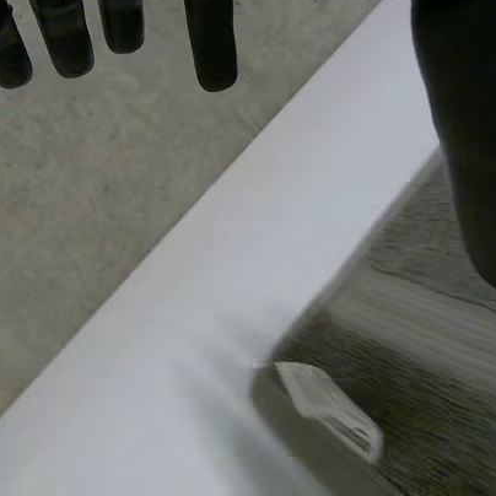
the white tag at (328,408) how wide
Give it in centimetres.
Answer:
~1.9 centimetres
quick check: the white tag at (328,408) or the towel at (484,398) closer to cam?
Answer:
The towel
